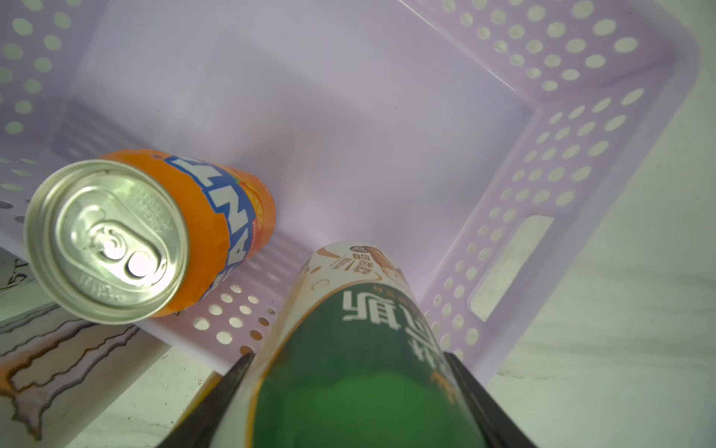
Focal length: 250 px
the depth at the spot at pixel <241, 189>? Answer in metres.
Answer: 0.132 m
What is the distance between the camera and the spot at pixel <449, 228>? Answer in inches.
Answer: 8.1 in
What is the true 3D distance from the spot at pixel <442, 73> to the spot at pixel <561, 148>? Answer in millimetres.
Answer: 94 mm
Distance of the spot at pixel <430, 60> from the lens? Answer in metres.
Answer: 0.188 m
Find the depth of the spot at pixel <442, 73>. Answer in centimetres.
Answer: 19.0 cm
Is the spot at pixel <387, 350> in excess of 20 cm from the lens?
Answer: no
